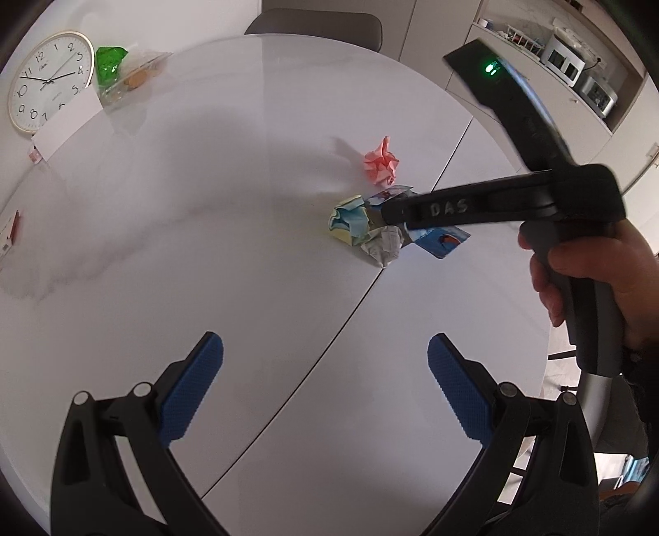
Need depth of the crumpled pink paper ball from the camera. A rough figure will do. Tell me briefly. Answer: Roughly 26 cm from the viewpoint.
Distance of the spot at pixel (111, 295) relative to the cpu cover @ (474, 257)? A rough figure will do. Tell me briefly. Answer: No cpu cover in view, so I can't say.
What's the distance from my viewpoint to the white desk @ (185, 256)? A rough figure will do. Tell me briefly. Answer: It's roughly 21 cm from the lens.
